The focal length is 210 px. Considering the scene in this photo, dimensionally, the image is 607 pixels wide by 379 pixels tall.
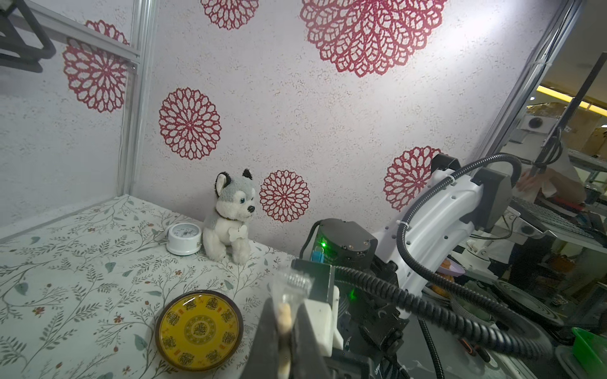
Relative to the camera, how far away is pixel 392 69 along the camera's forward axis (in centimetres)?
59.1

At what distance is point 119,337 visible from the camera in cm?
34.7

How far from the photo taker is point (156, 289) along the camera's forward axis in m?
0.45

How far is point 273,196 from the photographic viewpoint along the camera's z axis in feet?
2.34

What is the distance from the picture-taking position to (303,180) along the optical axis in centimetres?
69.1

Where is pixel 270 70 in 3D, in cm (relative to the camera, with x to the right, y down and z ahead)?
(-5.4, -32.3, 62.5)

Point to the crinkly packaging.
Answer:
[292,282]

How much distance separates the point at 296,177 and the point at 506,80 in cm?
62.5

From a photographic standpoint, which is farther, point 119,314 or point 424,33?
point 424,33

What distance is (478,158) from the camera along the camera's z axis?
62.5cm

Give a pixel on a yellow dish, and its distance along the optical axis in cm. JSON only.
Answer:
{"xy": [198, 327], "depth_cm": 40.0}

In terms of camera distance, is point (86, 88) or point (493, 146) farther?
point (493, 146)

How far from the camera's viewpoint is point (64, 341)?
31.9 cm

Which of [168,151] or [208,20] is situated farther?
[168,151]

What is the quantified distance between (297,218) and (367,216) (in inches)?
9.08

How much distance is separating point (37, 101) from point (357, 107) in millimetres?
753

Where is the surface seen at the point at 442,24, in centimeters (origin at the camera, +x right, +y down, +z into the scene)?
(40.3, -40.0, 55.5)

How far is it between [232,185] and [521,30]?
82.4 cm

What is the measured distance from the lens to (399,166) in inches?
25.68
